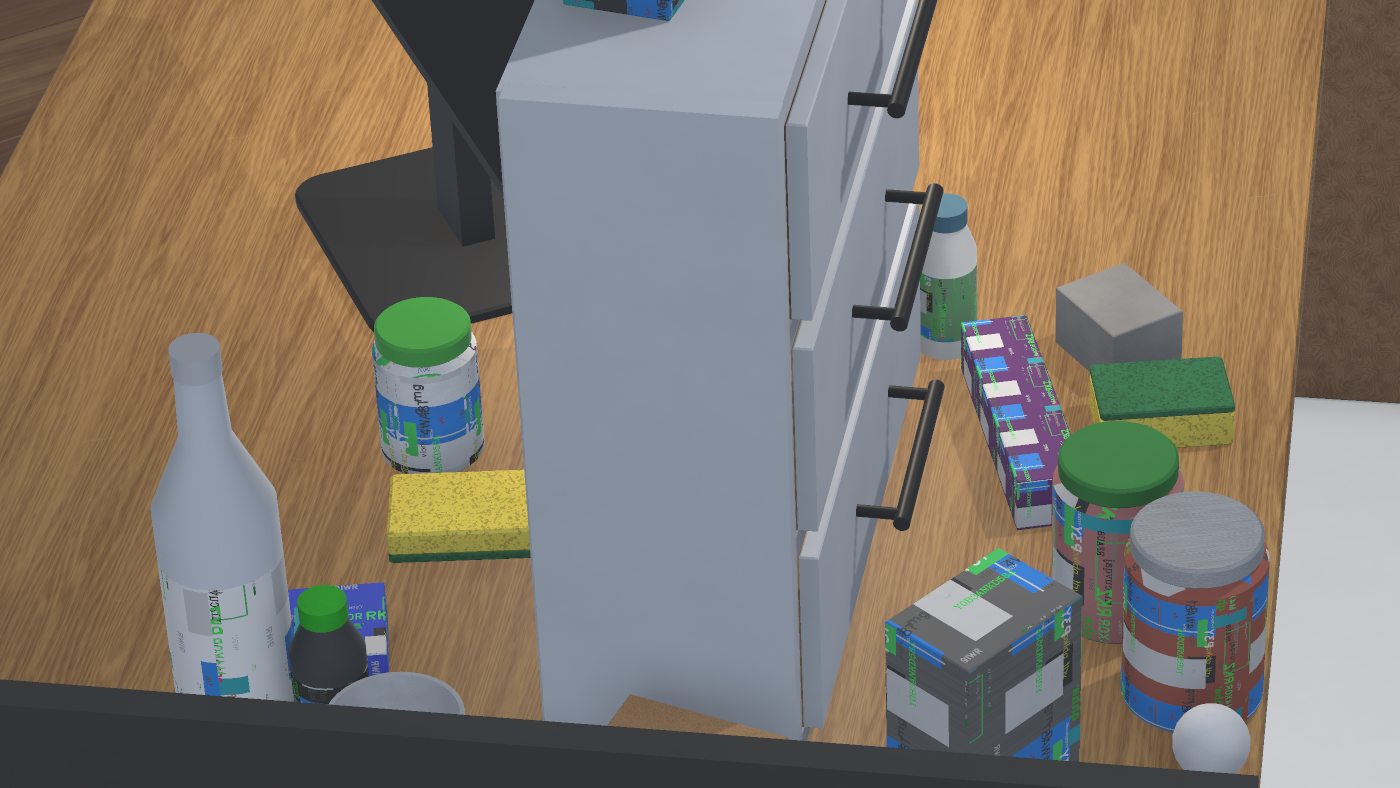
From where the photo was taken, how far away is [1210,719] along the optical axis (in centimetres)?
267.1

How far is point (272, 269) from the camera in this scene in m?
3.187

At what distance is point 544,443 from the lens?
260.0cm

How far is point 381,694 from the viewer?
2.688 metres

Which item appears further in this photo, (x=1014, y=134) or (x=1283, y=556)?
(x=1283, y=556)

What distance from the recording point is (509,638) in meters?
2.834

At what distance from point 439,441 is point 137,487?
0.210 metres

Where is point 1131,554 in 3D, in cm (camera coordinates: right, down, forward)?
(26.3, 9.8, 269.4)

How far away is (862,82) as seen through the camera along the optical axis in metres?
2.661

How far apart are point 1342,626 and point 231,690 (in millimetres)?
1503

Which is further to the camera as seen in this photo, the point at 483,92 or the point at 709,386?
the point at 483,92

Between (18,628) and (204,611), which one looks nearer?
(204,611)

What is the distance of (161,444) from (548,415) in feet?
1.686

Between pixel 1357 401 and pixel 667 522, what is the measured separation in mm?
1706

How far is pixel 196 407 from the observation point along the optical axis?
259.2cm

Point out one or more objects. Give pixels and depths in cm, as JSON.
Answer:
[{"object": "box", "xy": [1015, 412], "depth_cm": 294.5}, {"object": "bottle", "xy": [219, 545], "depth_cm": 262.4}]

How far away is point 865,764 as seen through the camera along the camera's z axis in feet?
7.206

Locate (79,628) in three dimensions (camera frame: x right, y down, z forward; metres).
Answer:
(-0.401, 0.152, 2.859)
